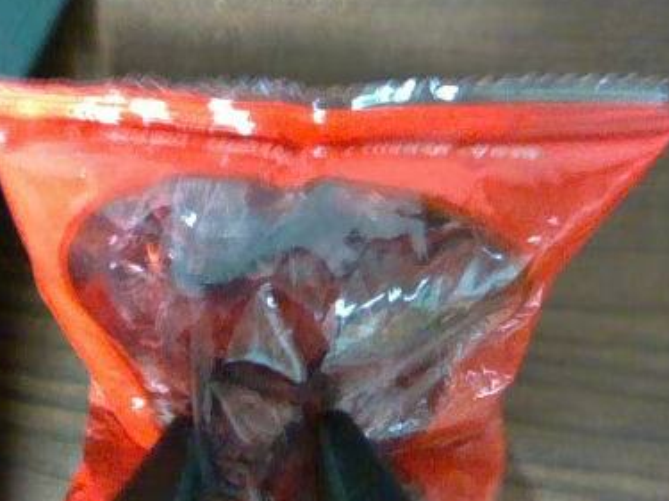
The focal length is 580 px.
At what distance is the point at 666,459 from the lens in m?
0.123

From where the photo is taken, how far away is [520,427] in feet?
0.405

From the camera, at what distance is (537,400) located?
0.124 m

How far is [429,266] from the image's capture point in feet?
0.316

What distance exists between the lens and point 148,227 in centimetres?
9.0

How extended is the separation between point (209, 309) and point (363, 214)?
0.094 feet

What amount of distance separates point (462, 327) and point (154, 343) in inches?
1.97

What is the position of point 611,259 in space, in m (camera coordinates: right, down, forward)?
(0.054, 0.002, 0.124)

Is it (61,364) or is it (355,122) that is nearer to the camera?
(355,122)

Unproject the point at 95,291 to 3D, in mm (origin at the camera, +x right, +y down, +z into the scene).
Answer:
(-38, 7, 89)

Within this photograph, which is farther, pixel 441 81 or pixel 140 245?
pixel 441 81

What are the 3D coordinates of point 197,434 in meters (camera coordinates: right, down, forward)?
(-0.021, 0.027, 0.084)

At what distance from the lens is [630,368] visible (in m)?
0.124

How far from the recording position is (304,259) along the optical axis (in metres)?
0.091

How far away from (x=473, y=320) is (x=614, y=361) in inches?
1.66

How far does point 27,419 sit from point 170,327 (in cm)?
6.4

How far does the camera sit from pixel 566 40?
0.410ft

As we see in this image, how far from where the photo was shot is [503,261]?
0.330 ft

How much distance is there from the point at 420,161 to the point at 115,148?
0.048 m

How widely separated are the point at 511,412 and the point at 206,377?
6.8 cm

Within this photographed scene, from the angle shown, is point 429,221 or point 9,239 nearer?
point 429,221
